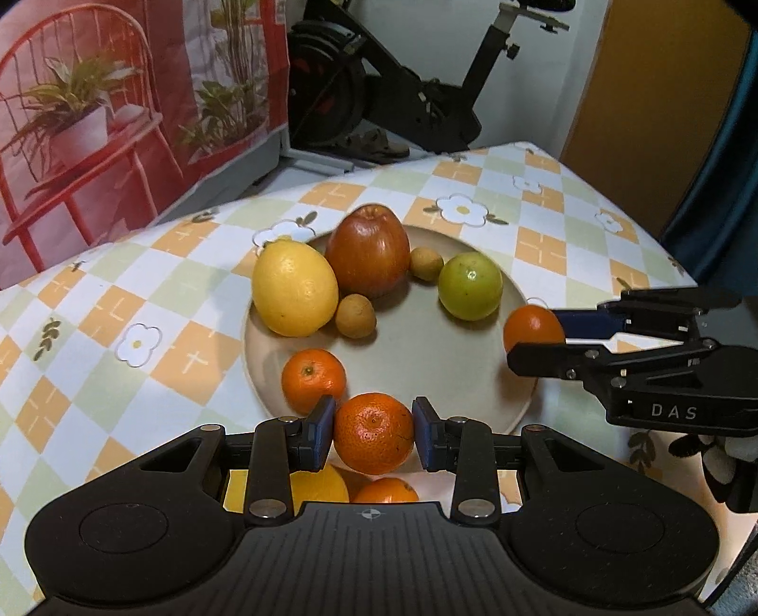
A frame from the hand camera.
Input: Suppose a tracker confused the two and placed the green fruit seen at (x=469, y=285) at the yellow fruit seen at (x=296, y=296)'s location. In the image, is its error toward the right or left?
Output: Left.
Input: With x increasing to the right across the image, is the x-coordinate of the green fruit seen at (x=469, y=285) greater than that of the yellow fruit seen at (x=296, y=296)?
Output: Yes.
